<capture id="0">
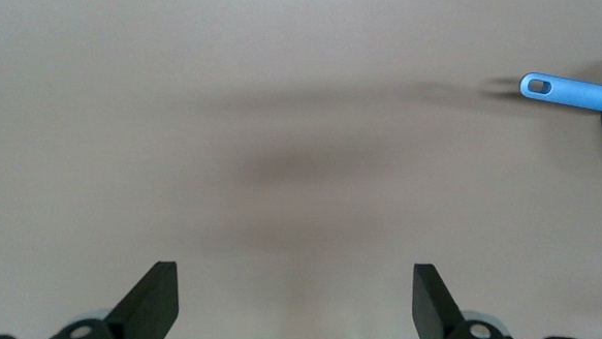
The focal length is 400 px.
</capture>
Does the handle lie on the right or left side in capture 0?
Right.
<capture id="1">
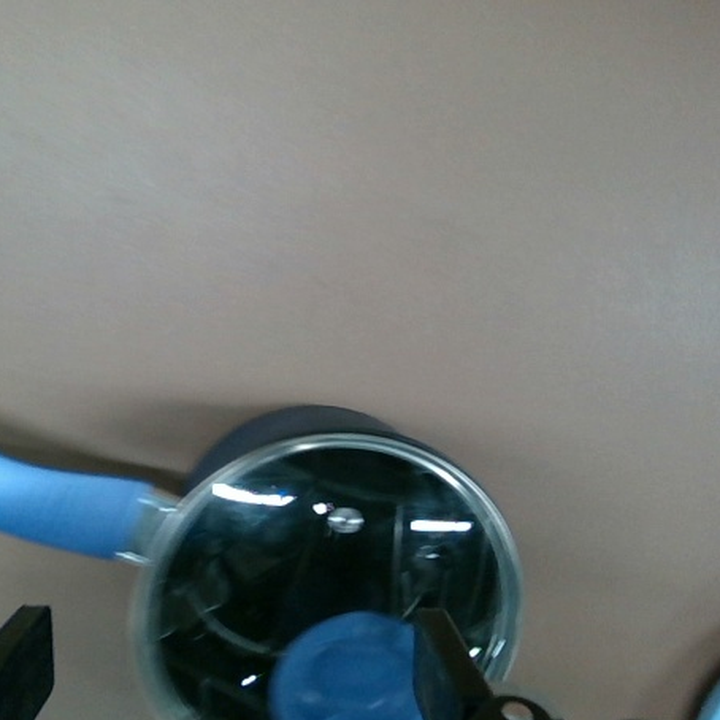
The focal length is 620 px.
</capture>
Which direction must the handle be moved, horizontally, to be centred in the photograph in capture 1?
Right.
